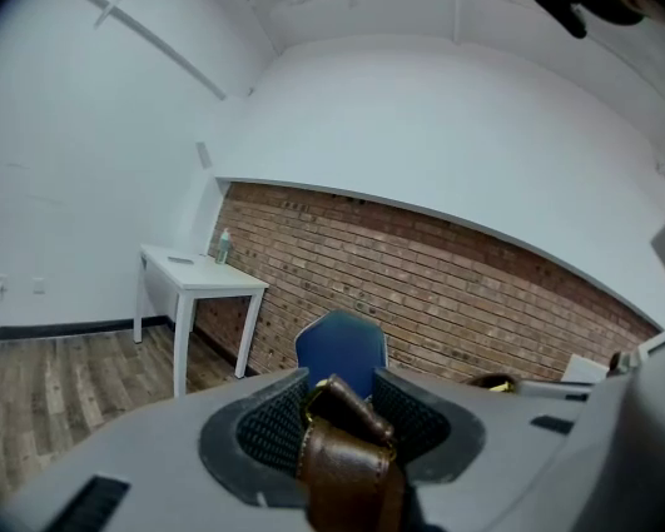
Q: Given 20 cm, is the spot at <401, 397> nearer the camera than that? (Y/N)
A: Y
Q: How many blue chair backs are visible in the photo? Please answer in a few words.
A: One blue chair back.
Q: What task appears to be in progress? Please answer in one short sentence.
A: The gripper appears to be holding or handling a brown leather item.
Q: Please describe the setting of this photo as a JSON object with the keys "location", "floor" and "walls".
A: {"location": "indoor room", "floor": "wood-look planks", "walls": "white, with a section of brick"}
Q: What's the distance to the chair at <341, 342> from the camera position?
A: 82.9 cm
